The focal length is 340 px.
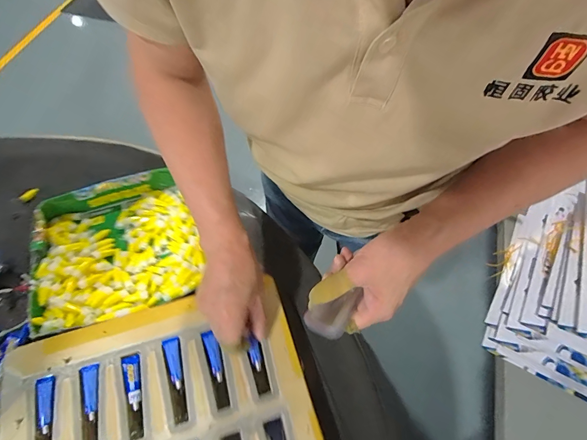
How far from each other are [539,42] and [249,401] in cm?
41.4

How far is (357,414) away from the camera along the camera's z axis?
43.1 cm

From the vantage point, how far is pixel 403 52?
0.665ft

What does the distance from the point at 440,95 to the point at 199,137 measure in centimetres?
25.1

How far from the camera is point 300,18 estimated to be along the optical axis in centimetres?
20.2

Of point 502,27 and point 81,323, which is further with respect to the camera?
point 81,323

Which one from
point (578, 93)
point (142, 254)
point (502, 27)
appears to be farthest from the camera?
point (142, 254)

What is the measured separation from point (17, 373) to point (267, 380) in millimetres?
295

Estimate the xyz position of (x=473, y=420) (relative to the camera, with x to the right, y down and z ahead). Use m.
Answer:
(0.562, 0.629, 1.076)

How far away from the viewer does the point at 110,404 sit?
0.388 meters

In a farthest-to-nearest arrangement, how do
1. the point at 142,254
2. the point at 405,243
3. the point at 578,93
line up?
the point at 142,254 > the point at 405,243 > the point at 578,93

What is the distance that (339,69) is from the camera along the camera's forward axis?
22.4 cm

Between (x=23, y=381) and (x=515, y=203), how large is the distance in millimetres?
573

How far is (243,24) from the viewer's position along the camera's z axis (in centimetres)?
22.7

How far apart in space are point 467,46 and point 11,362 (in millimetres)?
553

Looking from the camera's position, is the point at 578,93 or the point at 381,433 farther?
the point at 381,433

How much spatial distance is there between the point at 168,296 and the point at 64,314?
13.4 centimetres

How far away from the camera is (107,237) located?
0.524m

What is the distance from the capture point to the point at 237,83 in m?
0.283

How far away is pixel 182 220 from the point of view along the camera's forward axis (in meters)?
0.530

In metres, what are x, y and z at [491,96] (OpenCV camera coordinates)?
(0.125, -0.078, 0.216)

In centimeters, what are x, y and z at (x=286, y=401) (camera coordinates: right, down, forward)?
(-0.8, 21.2, 39.7)

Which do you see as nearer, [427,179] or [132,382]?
[427,179]
